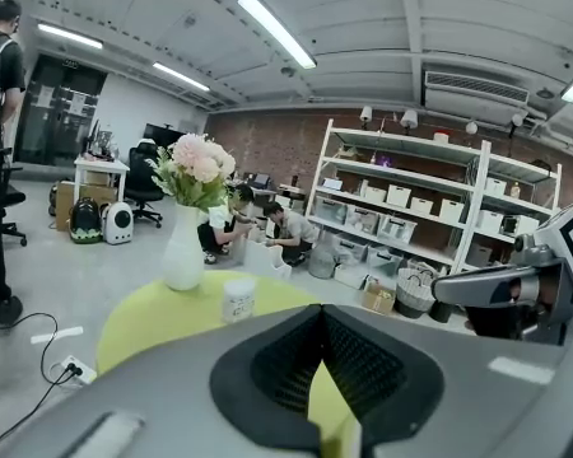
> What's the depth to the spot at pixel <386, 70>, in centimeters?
Somewhere near 192.7 cm.
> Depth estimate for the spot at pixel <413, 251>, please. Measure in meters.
It's roughly 1.857 m from the lens.
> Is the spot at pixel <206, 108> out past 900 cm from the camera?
no
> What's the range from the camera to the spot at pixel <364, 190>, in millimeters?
About 2275 mm.
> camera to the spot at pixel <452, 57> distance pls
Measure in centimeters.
The spot at pixel <452, 57> sits about 106.6 cm away.
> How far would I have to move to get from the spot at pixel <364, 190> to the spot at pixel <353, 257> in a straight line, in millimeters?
876 mm or so.
